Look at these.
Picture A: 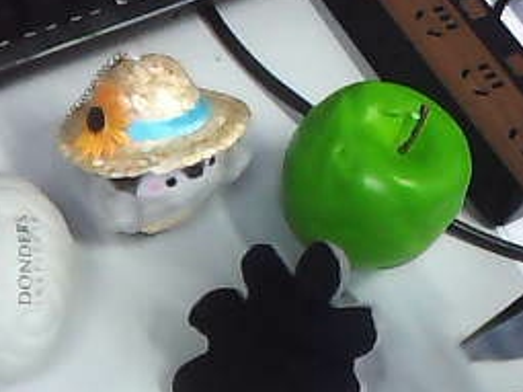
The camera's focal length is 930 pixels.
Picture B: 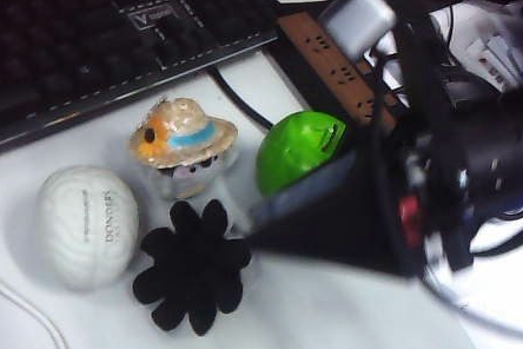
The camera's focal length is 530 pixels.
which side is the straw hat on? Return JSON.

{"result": "left"}

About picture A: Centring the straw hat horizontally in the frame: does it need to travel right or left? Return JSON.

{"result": "right"}

